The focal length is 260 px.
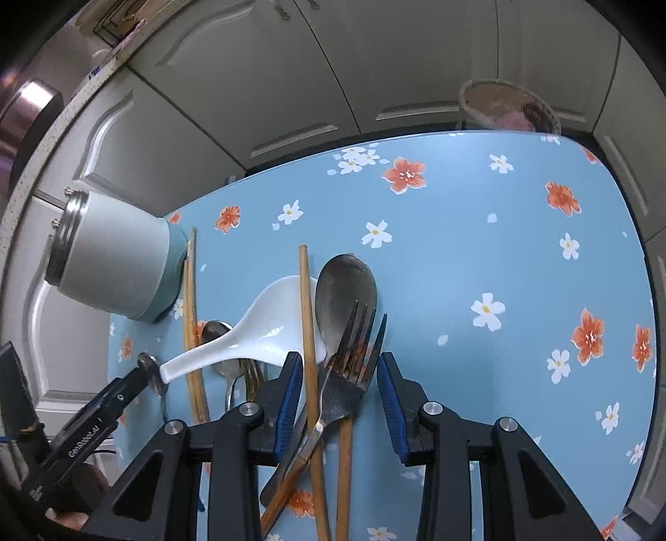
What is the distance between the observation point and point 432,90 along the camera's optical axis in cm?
51.9

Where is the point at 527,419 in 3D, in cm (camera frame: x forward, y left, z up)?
(9.9, -10.5, -6.8)

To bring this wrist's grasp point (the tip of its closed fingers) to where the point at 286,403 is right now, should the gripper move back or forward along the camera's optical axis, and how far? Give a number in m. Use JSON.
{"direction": "back", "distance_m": 0.046}

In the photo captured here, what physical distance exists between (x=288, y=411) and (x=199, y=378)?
130 millimetres

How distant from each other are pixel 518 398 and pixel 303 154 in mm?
934

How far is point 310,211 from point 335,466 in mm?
168

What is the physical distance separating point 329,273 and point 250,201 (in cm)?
11.7

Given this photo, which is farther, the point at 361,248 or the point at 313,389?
the point at 361,248

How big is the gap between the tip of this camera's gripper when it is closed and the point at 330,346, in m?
0.01

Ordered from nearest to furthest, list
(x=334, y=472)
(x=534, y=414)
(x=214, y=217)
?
1. (x=534, y=414)
2. (x=334, y=472)
3. (x=214, y=217)

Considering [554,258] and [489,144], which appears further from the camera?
[489,144]

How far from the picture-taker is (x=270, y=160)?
0.84 m

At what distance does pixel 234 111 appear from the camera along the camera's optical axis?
590 mm

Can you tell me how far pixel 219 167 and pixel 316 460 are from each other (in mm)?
899

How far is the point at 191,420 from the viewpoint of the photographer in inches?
6.80

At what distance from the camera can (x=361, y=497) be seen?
11.8 cm

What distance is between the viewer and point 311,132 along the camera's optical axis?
719 mm

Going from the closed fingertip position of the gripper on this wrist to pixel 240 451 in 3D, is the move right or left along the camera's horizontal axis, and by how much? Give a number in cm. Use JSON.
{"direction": "left", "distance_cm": 2.7}

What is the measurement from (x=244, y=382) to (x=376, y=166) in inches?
6.94

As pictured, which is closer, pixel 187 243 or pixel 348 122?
pixel 187 243

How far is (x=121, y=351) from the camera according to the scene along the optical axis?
237 millimetres

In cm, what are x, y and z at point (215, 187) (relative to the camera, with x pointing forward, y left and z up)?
(72.4, 39.3, 35.4)

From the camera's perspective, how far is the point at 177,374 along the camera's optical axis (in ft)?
0.48

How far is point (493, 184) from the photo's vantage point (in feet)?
0.43

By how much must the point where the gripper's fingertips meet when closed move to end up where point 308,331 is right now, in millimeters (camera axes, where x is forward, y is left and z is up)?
(11, 16, 17)

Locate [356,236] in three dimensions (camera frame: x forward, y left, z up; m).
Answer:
(0.157, -0.013, 0.036)

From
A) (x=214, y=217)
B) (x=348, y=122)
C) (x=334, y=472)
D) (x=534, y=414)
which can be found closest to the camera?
(x=534, y=414)
